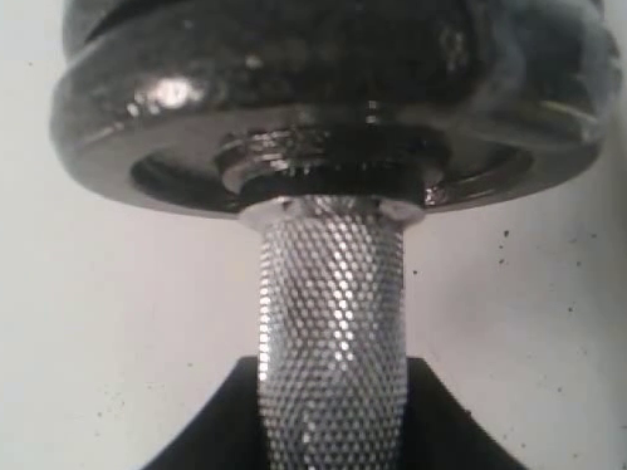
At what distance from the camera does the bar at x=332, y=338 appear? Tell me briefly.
8 centimetres or so.
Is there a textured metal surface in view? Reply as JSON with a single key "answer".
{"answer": "yes"}
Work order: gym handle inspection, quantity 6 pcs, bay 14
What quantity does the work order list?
The work order lists 6 pcs.
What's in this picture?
A close-up of a knurled silver metal handle attached to a shiny black round part, against a pale speckled surface.
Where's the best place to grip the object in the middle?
Around the knurled metal section.
